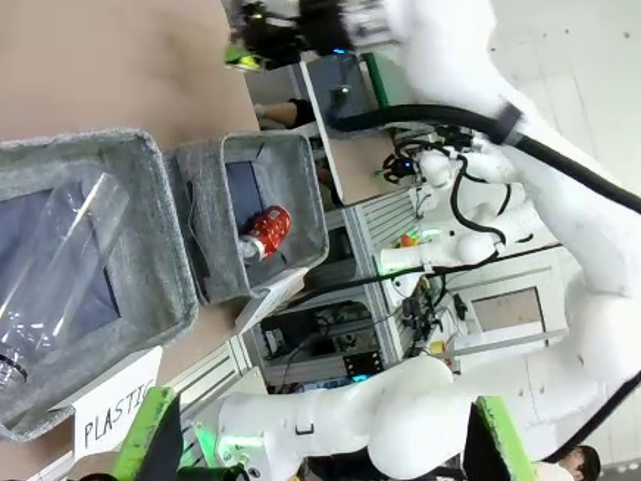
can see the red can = yes
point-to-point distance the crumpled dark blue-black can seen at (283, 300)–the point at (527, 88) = crumpled dark blue-black can not found
